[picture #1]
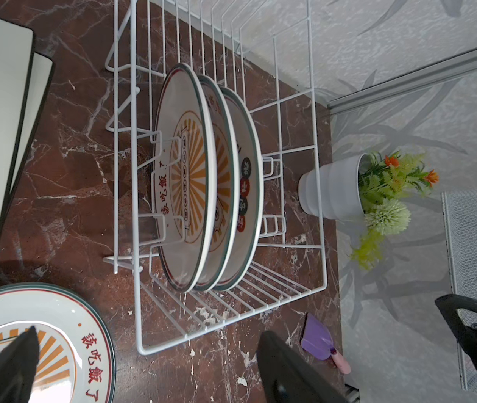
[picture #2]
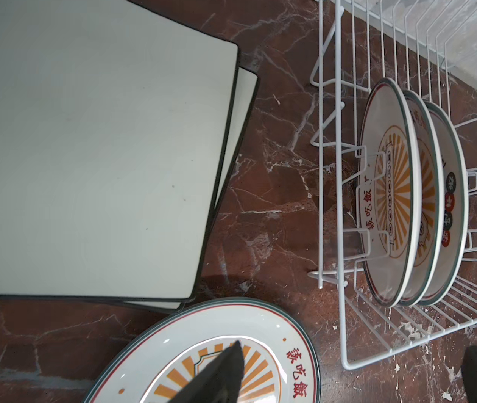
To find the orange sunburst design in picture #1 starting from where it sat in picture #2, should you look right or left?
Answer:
left
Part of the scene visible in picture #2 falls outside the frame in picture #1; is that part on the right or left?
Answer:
left
